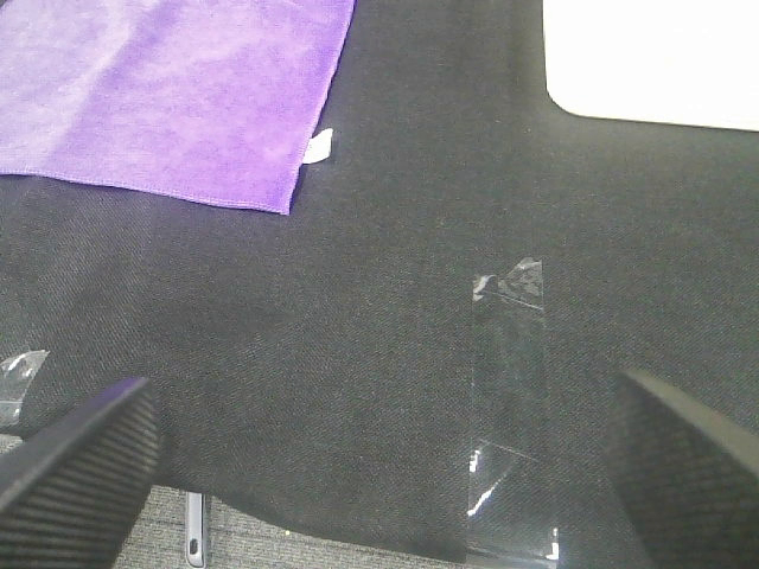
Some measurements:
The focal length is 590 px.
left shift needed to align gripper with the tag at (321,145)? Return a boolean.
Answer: True
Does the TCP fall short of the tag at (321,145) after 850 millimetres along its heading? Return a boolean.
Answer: False
